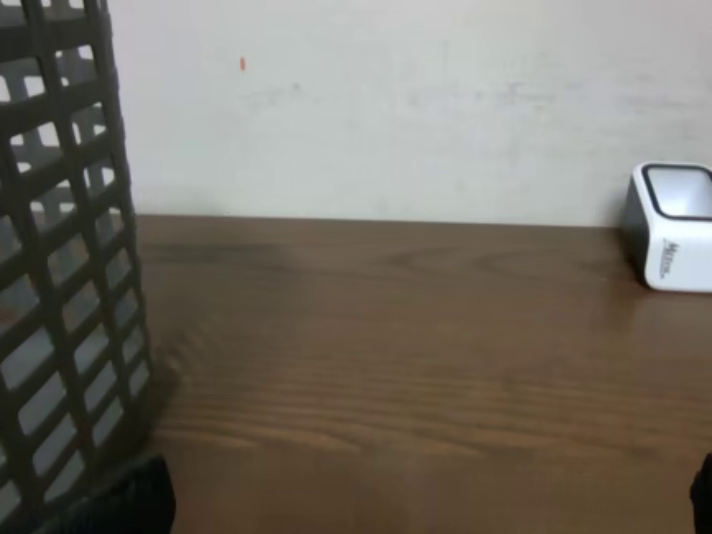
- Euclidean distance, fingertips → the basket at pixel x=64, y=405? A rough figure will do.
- Approximately 21 centimeters.
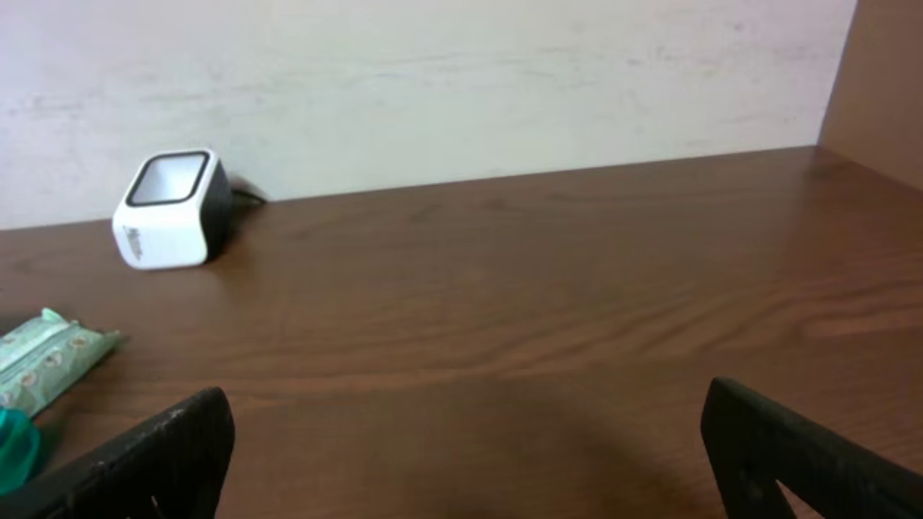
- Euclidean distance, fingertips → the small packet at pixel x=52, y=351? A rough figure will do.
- Approximately 38 centimeters.
